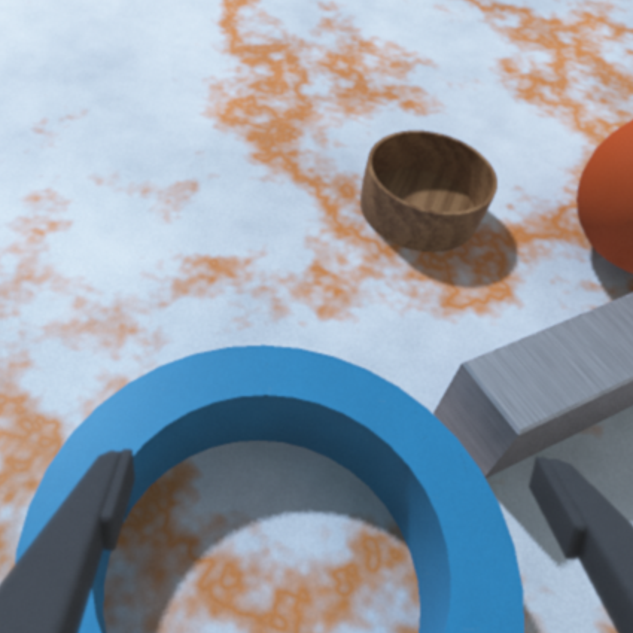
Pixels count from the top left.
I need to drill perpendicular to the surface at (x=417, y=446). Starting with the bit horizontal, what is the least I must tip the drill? roughly 90 degrees
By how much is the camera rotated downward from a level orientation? roughly 50 degrees
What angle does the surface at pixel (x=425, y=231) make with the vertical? roughly 3 degrees
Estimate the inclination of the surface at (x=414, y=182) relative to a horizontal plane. roughly 0 degrees
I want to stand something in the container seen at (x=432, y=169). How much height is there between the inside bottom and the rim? roughly 1.7 cm
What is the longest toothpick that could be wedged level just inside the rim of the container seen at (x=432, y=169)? roughly 4.4 cm
